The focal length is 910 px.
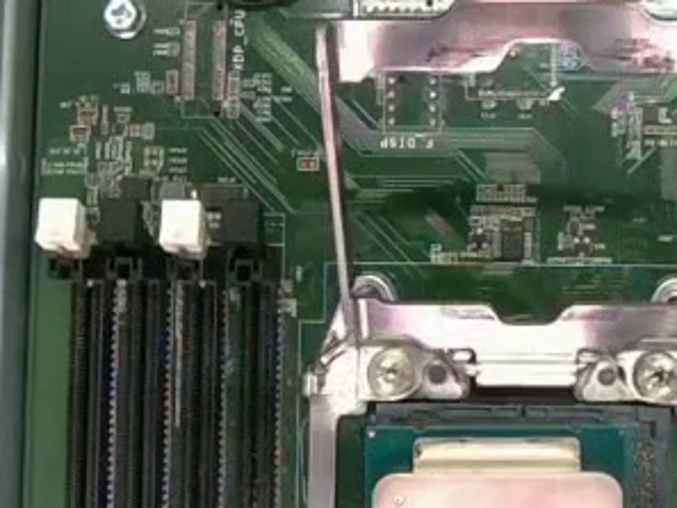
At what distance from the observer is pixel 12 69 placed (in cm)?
17.0

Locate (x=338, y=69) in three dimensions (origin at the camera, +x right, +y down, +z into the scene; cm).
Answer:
(0.0, -2.6, 12.5)

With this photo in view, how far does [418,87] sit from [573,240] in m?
0.040

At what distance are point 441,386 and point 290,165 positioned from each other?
0.048 meters

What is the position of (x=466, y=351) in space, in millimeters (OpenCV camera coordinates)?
(22, 17, 156)

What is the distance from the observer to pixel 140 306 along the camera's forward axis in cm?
16.7

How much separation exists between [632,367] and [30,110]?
11.9 centimetres

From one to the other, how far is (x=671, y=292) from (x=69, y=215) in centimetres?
10.4

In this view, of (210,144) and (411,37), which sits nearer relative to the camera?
(411,37)

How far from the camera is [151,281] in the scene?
16.5 centimetres

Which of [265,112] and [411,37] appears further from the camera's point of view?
[265,112]

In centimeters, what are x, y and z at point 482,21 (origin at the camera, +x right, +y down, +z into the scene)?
(1.9, -3.0, 11.5)

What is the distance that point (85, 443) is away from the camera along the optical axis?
0.169m

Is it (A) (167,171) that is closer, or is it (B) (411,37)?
(B) (411,37)

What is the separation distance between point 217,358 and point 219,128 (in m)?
0.042

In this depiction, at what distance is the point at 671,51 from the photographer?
0.116 metres

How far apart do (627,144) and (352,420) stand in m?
0.070

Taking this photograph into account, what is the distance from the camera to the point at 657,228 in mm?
158

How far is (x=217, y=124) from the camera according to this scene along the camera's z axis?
170 mm

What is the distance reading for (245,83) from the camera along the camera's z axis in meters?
0.169

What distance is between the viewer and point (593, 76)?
161mm
